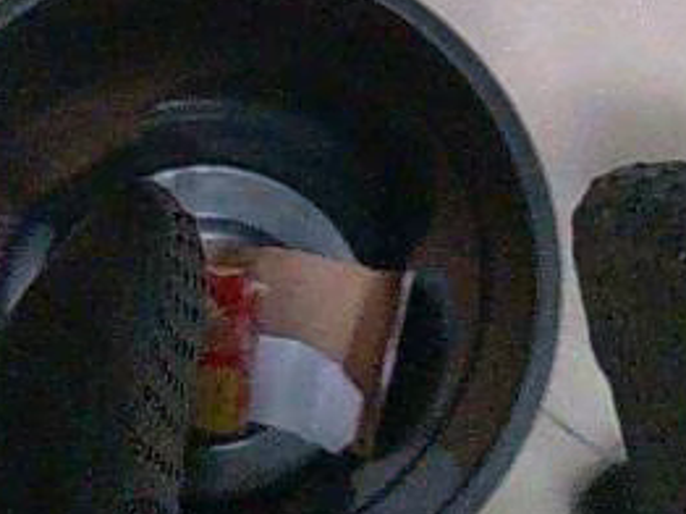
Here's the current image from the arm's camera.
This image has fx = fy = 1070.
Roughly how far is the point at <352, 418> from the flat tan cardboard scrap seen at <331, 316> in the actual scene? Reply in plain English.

The Euclidean distance from the point at <352, 418> to the flat tan cardboard scrap seen at <331, 316> measures 0.054 meters.

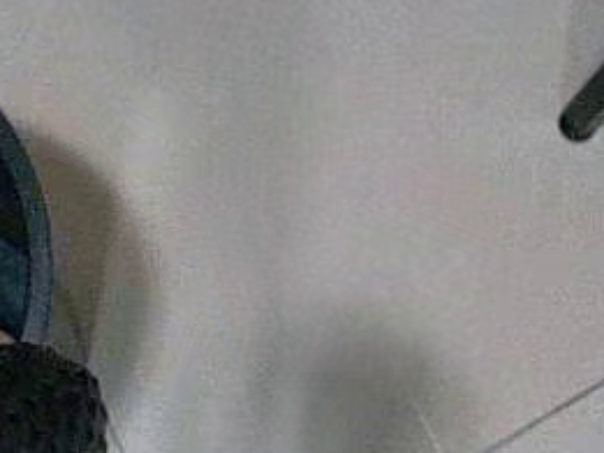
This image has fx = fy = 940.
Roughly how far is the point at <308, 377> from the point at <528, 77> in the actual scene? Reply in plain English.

The Euclidean distance from the point at <308, 377> to the point at <528, 77> measures 0.277 meters.

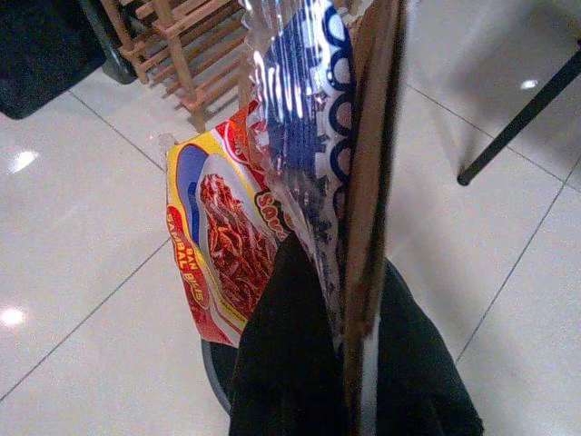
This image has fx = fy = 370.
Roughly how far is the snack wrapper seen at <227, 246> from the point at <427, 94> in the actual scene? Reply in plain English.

The Euclidean distance from the snack wrapper seen at <227, 246> to the point at <427, 94> measures 0.861 meters.

